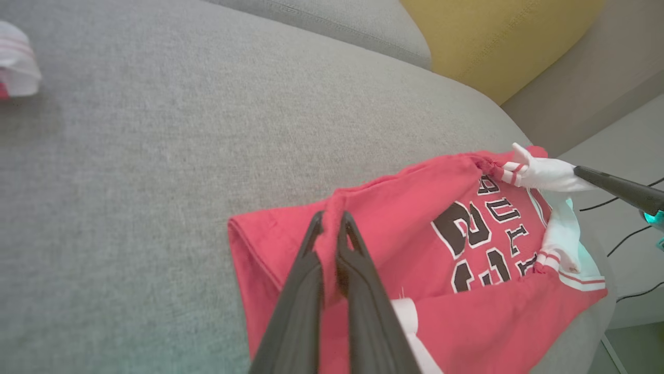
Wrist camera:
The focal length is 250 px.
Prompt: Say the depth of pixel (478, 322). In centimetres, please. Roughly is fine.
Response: 16 centimetres.

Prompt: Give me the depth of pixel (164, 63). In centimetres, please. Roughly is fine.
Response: 16 centimetres or so.

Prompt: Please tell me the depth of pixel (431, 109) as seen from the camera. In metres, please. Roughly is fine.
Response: Estimated at 0.32 metres.

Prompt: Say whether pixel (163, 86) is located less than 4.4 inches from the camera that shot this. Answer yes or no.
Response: no

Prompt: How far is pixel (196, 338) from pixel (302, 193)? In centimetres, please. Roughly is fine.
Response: roughly 9 centimetres

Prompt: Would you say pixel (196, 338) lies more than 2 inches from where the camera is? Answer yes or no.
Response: yes

